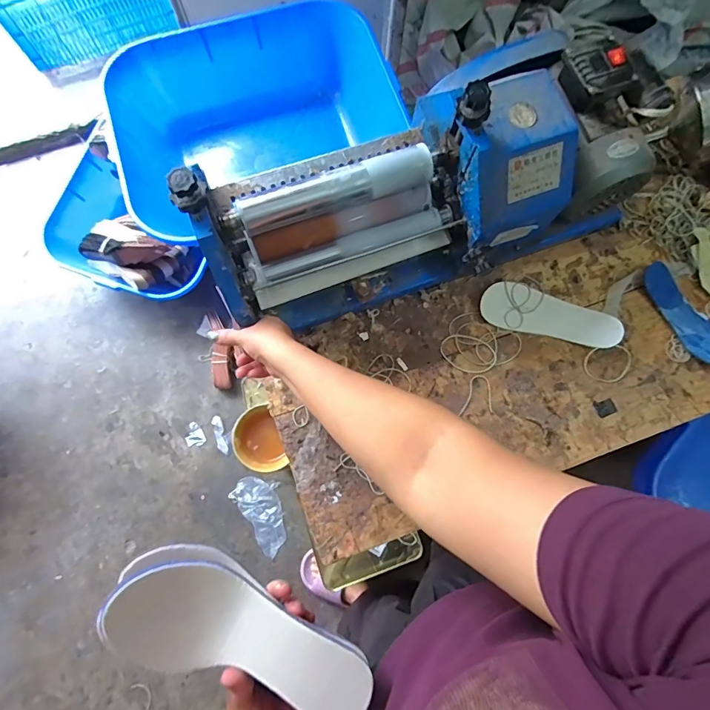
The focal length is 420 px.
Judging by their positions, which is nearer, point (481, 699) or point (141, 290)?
point (481, 699)

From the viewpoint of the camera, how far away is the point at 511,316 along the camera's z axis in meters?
0.710

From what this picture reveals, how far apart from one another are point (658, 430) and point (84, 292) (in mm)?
1612

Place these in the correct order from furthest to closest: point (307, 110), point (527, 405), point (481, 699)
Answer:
point (307, 110)
point (527, 405)
point (481, 699)

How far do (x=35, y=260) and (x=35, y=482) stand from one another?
738mm

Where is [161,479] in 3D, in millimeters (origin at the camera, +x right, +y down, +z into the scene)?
(-591, 381, 1287)

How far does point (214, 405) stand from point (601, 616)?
1.289 m

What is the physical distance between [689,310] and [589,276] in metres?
0.174

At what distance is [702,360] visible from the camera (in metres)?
0.693

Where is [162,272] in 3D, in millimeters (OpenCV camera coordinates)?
(-586, -252, 1285)

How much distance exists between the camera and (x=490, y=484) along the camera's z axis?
0.899 feet

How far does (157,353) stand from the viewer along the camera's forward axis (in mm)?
1376

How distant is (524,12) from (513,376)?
1.161 m

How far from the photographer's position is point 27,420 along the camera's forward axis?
1.321m

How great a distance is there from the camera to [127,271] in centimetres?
125.1

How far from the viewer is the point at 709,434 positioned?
1060 millimetres

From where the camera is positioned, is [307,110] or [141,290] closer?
[307,110]

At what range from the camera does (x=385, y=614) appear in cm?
95.4

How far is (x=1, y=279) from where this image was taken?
1.432 metres

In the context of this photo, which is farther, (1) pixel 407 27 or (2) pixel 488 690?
(1) pixel 407 27

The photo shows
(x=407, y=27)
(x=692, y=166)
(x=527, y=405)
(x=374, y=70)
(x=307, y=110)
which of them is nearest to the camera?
(x=527, y=405)

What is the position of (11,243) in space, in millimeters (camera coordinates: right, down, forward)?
(-1184, -384, 1454)

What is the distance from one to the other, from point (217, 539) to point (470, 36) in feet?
5.405
